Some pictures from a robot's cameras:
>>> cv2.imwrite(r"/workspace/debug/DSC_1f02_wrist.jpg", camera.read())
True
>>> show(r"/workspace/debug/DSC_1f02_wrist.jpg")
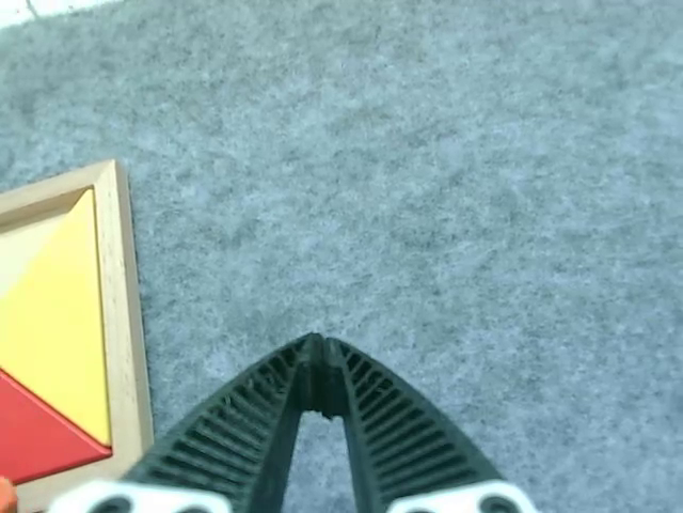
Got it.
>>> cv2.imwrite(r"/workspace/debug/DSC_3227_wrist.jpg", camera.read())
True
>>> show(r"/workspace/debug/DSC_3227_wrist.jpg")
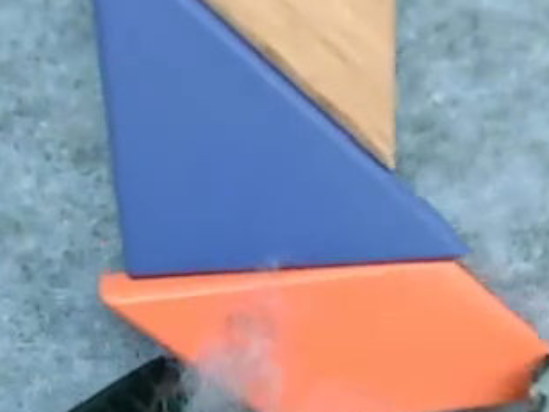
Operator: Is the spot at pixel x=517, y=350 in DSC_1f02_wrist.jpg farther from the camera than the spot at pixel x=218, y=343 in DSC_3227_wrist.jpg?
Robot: Yes.
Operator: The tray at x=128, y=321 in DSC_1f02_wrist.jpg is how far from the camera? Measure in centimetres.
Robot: 16.1 centimetres.
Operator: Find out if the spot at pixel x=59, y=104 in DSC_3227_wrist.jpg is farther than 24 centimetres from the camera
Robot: No.
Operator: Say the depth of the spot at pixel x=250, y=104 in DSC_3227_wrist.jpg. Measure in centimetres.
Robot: 10.1 centimetres.
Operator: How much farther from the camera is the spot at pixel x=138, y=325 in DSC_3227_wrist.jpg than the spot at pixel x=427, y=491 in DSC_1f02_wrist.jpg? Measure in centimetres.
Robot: 2.9 centimetres.
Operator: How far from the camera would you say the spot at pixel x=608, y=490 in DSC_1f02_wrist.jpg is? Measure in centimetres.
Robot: 13.2 centimetres.
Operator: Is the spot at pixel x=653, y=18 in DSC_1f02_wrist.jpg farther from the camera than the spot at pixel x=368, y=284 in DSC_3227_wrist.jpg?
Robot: Yes.
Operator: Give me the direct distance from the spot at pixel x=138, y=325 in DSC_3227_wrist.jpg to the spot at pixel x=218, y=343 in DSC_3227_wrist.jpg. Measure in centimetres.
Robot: 1.2 centimetres.
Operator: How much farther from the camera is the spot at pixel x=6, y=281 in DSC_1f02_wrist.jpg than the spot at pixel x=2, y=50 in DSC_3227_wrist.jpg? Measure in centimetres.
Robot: 7.5 centimetres.
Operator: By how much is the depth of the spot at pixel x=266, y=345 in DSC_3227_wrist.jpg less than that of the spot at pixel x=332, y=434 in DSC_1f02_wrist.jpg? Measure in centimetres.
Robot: 3.7 centimetres.
